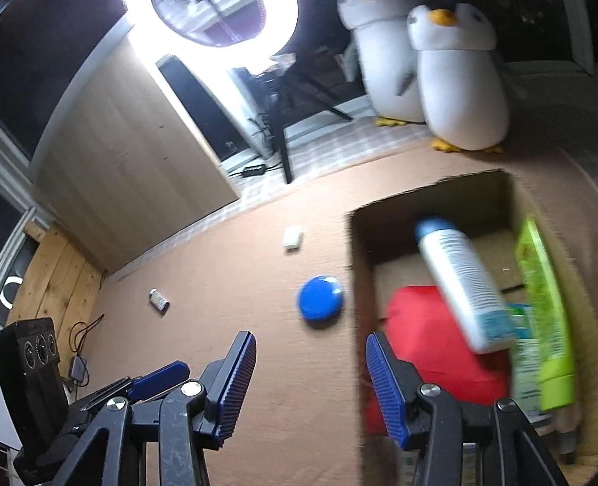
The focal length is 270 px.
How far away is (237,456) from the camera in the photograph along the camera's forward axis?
8.36 inches

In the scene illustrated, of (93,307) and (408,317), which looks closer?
(408,317)

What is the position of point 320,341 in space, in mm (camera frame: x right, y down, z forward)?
(22, 99, 256)

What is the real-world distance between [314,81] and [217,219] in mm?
349

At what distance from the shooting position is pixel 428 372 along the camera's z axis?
14.0 cm

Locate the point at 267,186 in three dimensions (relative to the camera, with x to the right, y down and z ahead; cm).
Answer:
(-5.8, -10.5, 49.2)

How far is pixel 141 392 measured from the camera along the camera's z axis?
0.182 m

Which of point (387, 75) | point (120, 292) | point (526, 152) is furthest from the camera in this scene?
point (120, 292)

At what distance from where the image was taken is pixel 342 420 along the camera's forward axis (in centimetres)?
19.6

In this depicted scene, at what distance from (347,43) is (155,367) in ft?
2.142

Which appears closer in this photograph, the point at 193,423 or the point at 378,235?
the point at 193,423

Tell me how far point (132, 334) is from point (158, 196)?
29.7 cm

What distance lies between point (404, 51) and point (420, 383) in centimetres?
41.2

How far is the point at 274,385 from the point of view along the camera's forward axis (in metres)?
0.249

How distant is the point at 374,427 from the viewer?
136 mm

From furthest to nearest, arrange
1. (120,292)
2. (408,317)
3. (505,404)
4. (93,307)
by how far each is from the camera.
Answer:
1. (93,307)
2. (120,292)
3. (408,317)
4. (505,404)

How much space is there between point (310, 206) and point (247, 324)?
7.40 inches

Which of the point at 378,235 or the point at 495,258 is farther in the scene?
the point at 378,235

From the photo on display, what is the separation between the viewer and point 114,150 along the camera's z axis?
1.481 feet

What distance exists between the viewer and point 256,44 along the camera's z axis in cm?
30.8

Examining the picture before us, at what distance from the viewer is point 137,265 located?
2.033 ft

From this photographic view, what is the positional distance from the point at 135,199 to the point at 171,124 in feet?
0.697

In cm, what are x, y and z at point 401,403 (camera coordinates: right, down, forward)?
(3.0, 4.6, 6.4)
